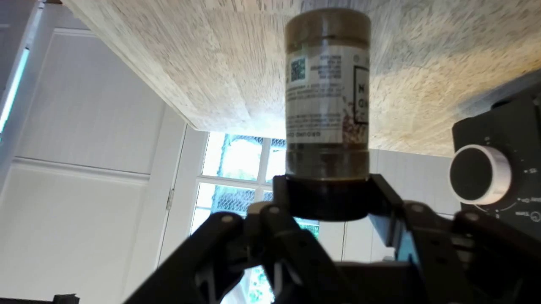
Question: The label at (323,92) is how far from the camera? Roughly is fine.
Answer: 15 centimetres

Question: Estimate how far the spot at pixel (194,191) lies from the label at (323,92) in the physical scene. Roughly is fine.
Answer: 166 centimetres

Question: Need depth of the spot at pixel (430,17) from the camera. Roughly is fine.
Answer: 18 centimetres

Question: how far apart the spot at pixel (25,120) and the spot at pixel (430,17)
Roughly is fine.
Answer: 225 centimetres

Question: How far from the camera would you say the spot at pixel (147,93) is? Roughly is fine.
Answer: 184 centimetres

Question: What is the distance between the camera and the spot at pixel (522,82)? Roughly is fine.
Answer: 23 centimetres

